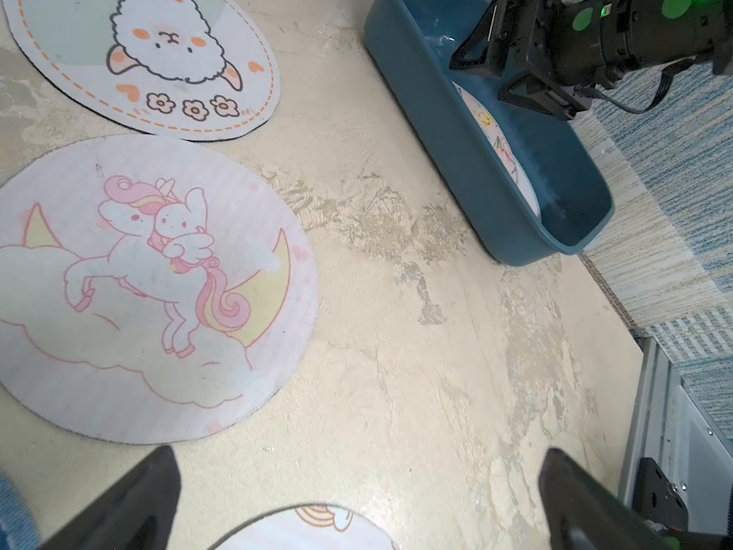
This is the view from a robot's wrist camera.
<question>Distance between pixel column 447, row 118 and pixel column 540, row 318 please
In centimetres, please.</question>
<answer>About 22.4 centimetres, straight-line.</answer>
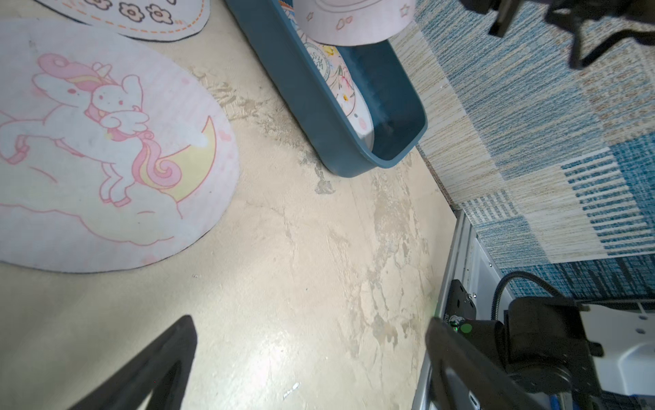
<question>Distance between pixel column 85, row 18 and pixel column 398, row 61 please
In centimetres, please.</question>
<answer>About 38.7 centimetres, straight-line.</answer>
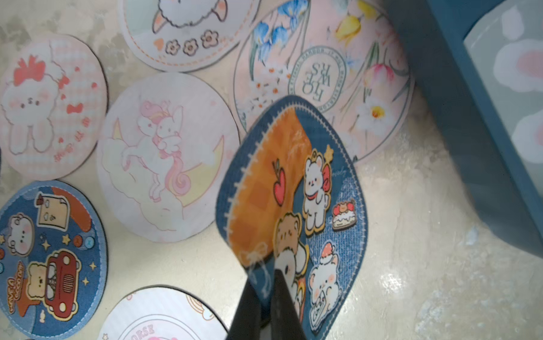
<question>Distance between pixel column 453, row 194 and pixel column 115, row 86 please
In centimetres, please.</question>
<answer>About 38.0 centimetres, straight-line.</answer>
